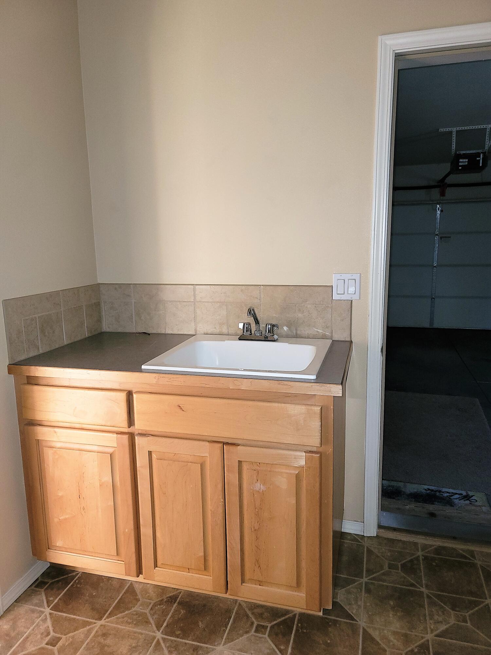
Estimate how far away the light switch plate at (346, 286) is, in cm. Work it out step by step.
Edges: (332, 286), (360, 286)
Actual size ≈ 11.8 cm
Size in the image = 360 - 332 = 28 px
Focal length ≈ 470 px
Depth = focal length × actual size / size in the image = 470 × 11.8 / 28 = 198.1 cm
